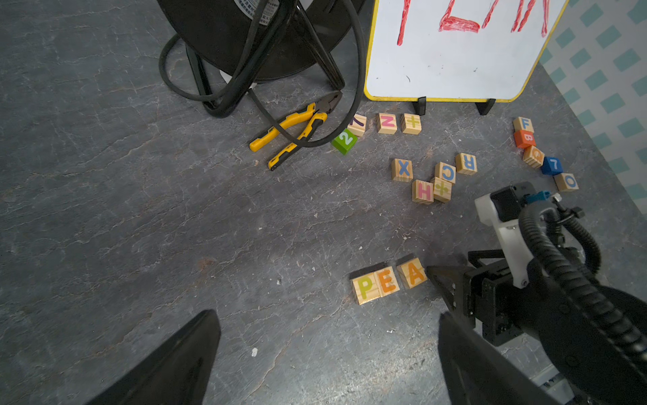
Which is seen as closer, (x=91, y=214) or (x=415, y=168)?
(x=91, y=214)

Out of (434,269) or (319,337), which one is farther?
(434,269)

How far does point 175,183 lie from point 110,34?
0.853 ft

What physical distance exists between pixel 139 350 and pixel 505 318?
1.247 feet

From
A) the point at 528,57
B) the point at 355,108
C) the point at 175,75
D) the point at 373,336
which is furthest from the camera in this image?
the point at 528,57

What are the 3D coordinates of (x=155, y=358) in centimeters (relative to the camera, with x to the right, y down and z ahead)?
(-5.2, 4.6, 6.8)

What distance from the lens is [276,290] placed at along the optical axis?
277 mm

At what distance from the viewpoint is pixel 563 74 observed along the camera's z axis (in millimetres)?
557

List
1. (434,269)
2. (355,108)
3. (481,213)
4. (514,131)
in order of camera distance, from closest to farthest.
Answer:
(355,108) < (481,213) < (434,269) < (514,131)

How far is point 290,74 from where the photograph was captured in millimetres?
335

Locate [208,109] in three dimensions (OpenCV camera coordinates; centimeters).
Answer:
(-16.8, -11.5, 31.9)

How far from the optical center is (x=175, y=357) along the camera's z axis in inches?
2.79

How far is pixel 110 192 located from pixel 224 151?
0.460ft

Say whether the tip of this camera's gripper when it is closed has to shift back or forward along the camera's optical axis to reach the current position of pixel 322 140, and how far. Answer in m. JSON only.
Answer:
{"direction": "forward", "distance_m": 0.177}

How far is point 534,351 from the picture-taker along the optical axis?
0.317 m

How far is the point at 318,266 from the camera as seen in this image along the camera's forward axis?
11.66 inches

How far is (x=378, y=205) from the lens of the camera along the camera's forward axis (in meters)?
0.342

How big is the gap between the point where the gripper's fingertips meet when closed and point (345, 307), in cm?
20.9

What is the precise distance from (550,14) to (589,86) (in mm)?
277

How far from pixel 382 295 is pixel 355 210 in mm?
112

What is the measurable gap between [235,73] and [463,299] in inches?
14.51

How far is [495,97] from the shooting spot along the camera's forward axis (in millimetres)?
437

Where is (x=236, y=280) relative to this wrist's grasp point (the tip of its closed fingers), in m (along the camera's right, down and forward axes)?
(-0.109, 0.044, 0.177)

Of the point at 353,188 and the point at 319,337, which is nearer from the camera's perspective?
the point at 319,337

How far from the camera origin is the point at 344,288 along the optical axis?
293 mm

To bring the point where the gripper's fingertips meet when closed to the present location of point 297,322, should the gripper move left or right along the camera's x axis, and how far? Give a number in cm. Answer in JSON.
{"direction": "left", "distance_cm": 3.5}

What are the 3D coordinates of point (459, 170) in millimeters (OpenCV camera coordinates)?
(229, -42, 388)
